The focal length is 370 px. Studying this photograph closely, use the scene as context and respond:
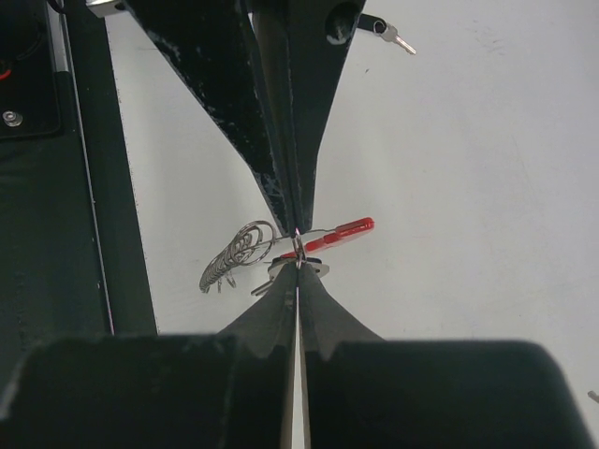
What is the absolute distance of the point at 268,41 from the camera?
0.268 feet

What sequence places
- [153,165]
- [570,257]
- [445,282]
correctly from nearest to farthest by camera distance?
[153,165] < [445,282] < [570,257]

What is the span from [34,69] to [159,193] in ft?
0.513

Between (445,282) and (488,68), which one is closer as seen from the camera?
(445,282)

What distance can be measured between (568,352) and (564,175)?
21.5cm

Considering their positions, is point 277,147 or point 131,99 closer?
point 277,147

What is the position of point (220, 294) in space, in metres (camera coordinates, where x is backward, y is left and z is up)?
(-0.328, 0.072, -0.058)

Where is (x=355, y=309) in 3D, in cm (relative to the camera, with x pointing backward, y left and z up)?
(-35.4, -5.3, -7.7)

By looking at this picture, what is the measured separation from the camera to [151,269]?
31.9cm

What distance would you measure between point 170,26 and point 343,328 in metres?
0.070

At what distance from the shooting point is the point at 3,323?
281mm

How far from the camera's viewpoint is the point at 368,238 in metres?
0.374

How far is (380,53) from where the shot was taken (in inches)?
17.00

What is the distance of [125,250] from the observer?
31.8cm

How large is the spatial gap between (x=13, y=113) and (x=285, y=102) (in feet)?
1.100

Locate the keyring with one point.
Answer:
(234, 257)

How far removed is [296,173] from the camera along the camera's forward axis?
0.366ft

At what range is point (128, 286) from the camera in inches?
12.28
